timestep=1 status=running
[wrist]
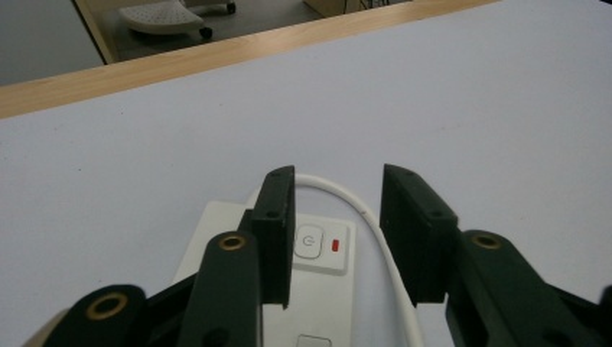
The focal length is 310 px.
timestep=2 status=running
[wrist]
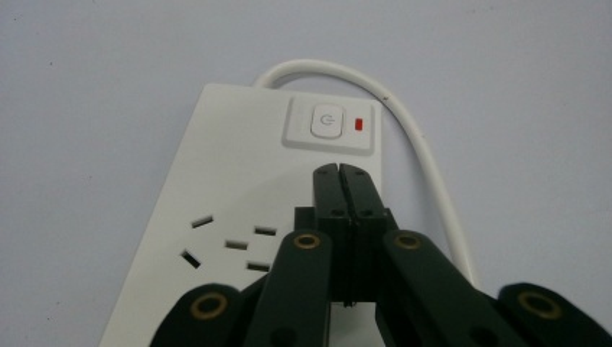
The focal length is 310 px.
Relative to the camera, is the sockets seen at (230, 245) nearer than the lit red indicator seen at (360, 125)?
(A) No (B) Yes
B
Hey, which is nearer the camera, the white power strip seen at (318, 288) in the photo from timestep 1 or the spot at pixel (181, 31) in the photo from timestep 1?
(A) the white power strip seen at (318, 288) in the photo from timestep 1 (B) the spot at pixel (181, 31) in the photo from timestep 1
A
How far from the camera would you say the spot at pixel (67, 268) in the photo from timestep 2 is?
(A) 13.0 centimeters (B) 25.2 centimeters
A
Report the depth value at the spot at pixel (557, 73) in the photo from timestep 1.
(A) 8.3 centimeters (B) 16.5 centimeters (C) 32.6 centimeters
C
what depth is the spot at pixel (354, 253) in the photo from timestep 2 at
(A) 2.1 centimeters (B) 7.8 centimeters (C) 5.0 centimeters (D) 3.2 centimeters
B
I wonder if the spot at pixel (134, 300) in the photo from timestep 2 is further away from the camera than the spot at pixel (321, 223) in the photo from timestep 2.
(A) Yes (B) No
A
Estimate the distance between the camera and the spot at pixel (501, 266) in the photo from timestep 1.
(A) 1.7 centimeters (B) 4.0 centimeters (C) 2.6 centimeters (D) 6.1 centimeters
D
